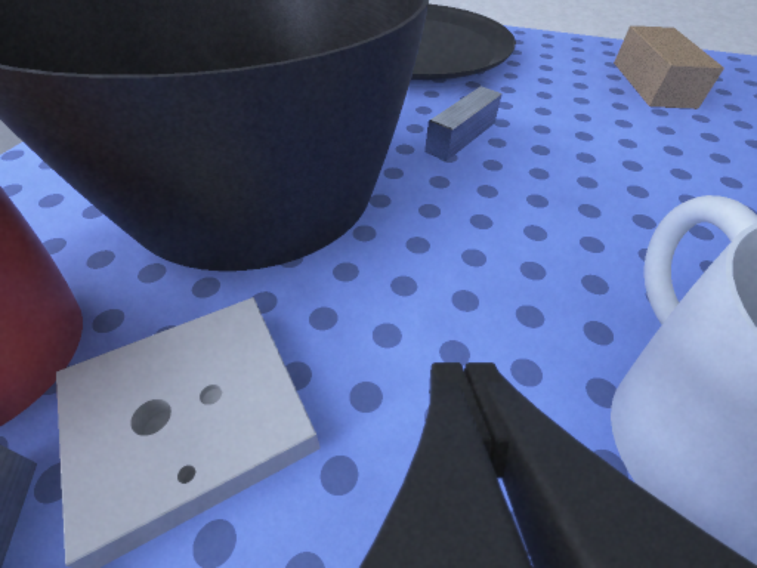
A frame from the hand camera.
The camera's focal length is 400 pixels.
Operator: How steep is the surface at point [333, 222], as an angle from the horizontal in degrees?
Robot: 74
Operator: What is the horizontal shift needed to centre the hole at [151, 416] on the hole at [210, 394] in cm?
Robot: 2.0
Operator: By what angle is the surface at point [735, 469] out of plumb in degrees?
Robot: 4
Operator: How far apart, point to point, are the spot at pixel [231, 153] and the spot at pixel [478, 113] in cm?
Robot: 19.8
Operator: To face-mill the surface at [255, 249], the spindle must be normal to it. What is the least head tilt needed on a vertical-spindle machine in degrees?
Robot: 74
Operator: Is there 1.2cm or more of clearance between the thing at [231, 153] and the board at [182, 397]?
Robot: yes
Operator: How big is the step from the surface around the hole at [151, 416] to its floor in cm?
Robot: 1.1
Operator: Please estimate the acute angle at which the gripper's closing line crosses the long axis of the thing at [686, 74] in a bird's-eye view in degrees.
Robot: 86
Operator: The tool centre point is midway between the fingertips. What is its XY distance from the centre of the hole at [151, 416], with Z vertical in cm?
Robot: 10.0
